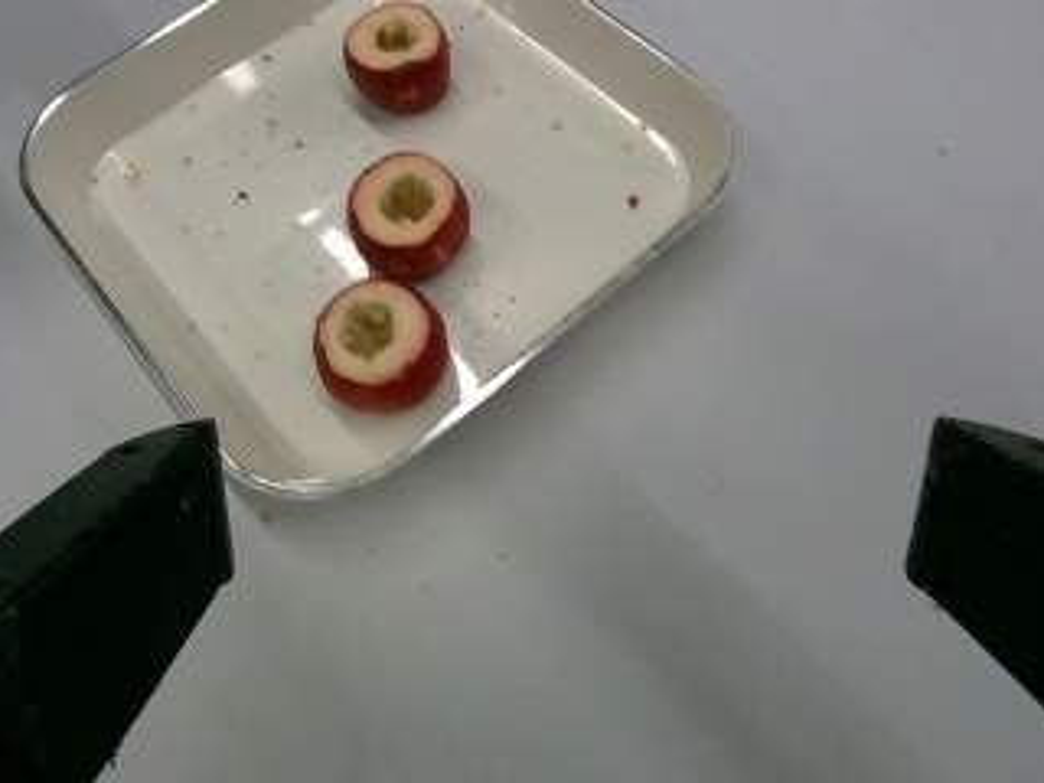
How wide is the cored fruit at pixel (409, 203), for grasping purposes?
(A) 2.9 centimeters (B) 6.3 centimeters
A
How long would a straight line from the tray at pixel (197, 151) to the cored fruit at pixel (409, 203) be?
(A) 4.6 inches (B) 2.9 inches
B
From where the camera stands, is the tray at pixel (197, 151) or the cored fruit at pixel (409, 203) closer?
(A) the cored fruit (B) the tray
A
